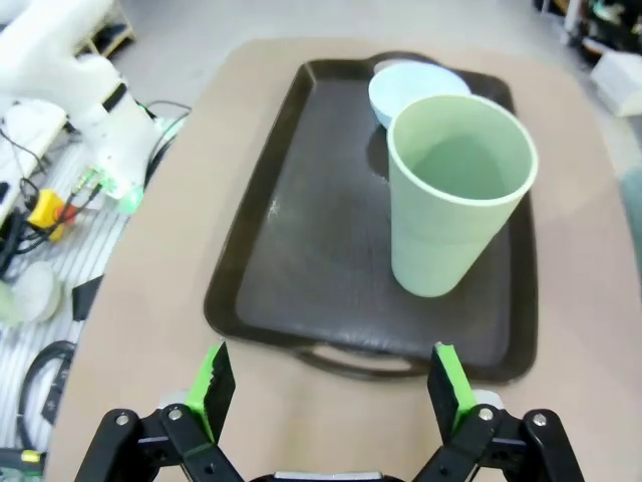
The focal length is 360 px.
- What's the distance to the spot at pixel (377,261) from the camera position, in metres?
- Close to 0.331 m.
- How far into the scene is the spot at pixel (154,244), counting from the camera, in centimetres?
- It's 37.8 cm away.
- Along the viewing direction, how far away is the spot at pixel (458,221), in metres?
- 0.184 m, roughly.
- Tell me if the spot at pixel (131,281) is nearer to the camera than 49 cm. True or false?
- True.
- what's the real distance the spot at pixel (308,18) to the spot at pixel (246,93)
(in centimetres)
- approx 223.0 cm
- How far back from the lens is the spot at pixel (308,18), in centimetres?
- Depth: 221.8 cm.
